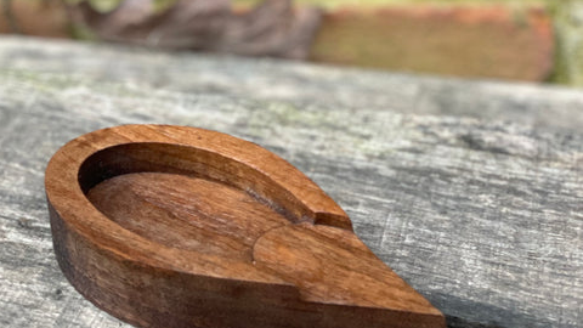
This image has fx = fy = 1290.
**Question:** Tell me how far into the scene pixel [539, 57] sits, measured from the camera.
a) 36.4cm b) 19.5cm c) 67.8cm d) 10.5cm
**Answer:** c) 67.8cm

**Question:** Tell which is farther away: the red brick at pixel [440, 39] or the wooden teardrop tray.
a) the wooden teardrop tray b) the red brick
**Answer:** b) the red brick

**Question:** What is the distance between the camera and pixel [566, 305]?
a) 93.5cm b) 45.8cm c) 65.5cm
**Answer:** b) 45.8cm

**Question:** Tell me how far into the scene pixel [479, 146] sits, measured from the camera.
a) 105.4cm b) 52.0cm
**Answer:** b) 52.0cm

**Question:** distance from the red brick at pixel [440, 39] to the wooden teardrop tray at pixel [228, 249]?
a) 26.8cm b) 16.5cm
**Answer:** a) 26.8cm

**Question:** Report the depth value at pixel [143, 107].
a) 205.1cm b) 54.6cm c) 105.8cm d) 28.1cm
**Answer:** b) 54.6cm

